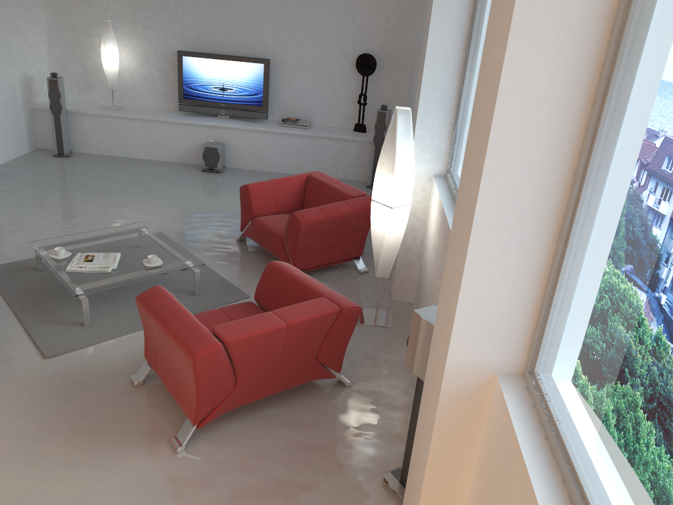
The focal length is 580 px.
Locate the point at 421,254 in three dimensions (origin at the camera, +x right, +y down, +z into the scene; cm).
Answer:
(74, 1, 507)

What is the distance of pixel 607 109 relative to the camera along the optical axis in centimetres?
179

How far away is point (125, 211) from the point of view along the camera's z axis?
6772 mm

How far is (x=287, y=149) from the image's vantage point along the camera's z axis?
8603 mm

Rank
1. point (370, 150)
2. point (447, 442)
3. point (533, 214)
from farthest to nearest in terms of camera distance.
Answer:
point (370, 150), point (447, 442), point (533, 214)

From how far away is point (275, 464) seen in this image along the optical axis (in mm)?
3354

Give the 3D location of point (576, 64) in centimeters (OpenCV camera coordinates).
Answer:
(75, -58, 181)

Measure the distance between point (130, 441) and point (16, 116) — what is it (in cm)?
656

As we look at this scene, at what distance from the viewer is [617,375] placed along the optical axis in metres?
1.56

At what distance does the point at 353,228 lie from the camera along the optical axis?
5602 mm

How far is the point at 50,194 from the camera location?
706 centimetres

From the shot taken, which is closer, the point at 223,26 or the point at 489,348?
the point at 489,348

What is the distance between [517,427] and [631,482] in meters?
0.57

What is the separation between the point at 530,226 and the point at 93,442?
2.77m

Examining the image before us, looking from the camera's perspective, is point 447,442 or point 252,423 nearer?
point 447,442

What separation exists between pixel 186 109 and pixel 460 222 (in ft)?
24.2

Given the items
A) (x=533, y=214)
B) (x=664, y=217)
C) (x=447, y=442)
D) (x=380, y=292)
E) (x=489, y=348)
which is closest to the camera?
(x=664, y=217)

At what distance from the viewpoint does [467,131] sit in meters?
4.17

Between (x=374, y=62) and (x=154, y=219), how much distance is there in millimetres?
3903

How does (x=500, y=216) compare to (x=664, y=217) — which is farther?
(x=500, y=216)

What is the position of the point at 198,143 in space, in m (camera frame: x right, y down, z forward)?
(-2.04, -1.62, 8.65)

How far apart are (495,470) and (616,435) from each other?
2.33 feet

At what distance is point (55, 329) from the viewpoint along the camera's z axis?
440cm
